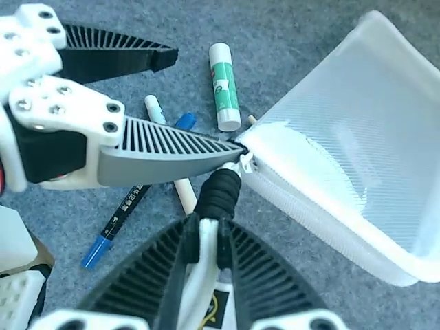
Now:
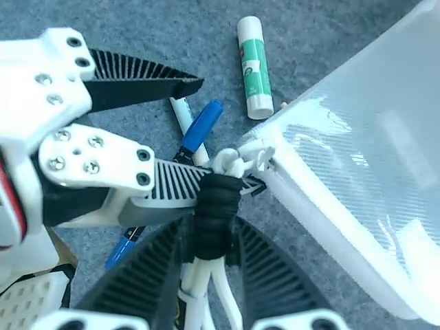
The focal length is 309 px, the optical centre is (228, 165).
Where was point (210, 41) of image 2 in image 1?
[185, 63]
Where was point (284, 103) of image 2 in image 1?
[251, 116]
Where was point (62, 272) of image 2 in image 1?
[38, 271]
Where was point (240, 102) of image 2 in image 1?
[211, 116]
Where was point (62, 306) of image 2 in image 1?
[37, 304]
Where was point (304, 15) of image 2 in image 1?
[268, 43]
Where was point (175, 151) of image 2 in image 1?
hidden
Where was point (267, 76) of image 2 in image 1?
[235, 94]
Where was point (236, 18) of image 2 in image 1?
[209, 44]
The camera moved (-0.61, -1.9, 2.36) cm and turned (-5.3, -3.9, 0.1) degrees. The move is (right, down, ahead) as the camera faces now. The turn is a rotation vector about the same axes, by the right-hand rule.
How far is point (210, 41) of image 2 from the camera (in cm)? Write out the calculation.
Same point in image 1: (185, 63)
Lens distortion: small
Corrected for the turn = (185, 63) rotated by (5.3, 3.9, -0.1) degrees = (205, 31)
Shift in y = 31 - 41 = -10 px
Pixels from centre = 31 - 165 = -134 px
Depth = (focal length × move down - pixels from centre × move ahead) / shift = (309 × (-1.9) - (-134) × 2.36) / (-10) = (-587.1 - (-316.24)) / (-10) = -270.86 / (-10) = 27.1 cm
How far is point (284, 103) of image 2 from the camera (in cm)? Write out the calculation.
Same point in image 1: (251, 116)
Lens distortion: small
Corrected for the turn = (251, 116) rotated by (5.3, 3.9, -0.1) degrees = (273, 86)
Shift in y = 86 - 103 = -17 px
Pixels from centre = 86 - 165 = -79 px
Depth = (focal length × move down - pixels from centre × move ahead) / shift = (309 × (-1.9) - (-79) × 2.36) / (-17) = (-587.1 - (-186.44)) / (-17) = -400.66 / (-17) = 23.6 cm
